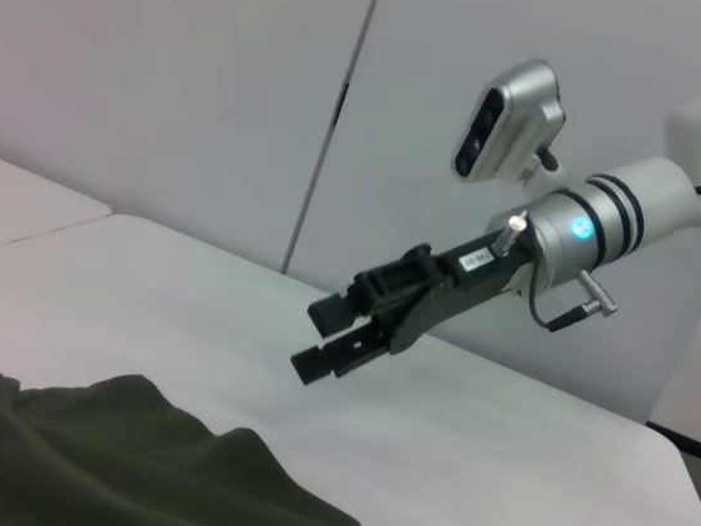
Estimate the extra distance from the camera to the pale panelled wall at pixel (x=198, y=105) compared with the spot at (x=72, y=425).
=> 36.1 cm.
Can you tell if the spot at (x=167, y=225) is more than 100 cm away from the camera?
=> No.
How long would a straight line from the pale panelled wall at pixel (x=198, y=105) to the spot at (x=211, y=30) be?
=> 7.3 cm.
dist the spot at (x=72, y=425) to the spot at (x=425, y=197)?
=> 42.6 cm.
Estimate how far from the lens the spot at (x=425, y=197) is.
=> 74.2 cm.
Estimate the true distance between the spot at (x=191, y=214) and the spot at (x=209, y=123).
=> 9.7 cm.
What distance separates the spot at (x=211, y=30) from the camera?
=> 74.8 cm.
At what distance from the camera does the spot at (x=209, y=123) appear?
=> 77.2 cm.
